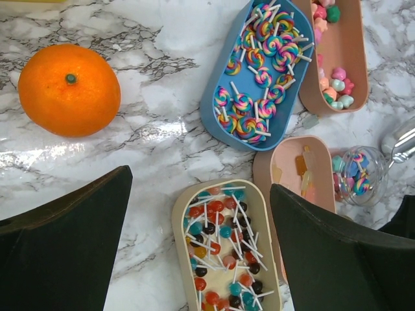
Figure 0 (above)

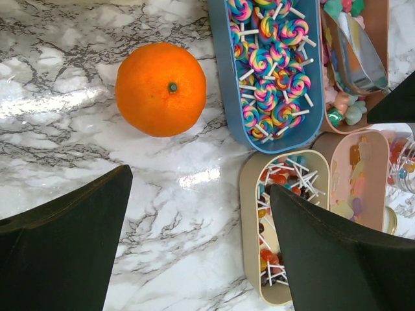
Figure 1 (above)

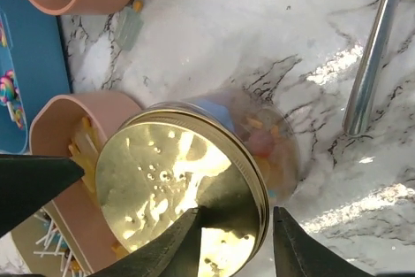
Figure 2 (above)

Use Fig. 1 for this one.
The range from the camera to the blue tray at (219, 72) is 257 millimetres.
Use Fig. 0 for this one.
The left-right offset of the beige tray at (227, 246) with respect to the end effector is 28 millimetres to the right.
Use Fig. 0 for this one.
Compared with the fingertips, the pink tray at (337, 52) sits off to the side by 207 millimetres to the right.
